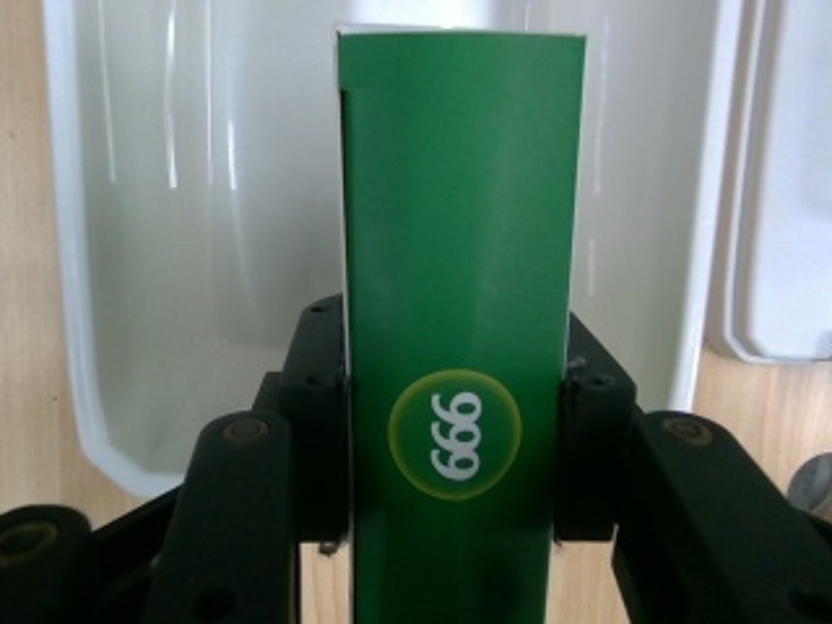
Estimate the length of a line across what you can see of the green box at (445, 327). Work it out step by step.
Actual size ≈ 3.0 cm
Opposite edges: (349, 327), (565, 327)
Apparent size = 565 - 349 = 216 px
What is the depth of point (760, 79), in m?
0.267
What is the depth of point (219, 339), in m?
0.275
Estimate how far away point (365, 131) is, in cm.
7.2
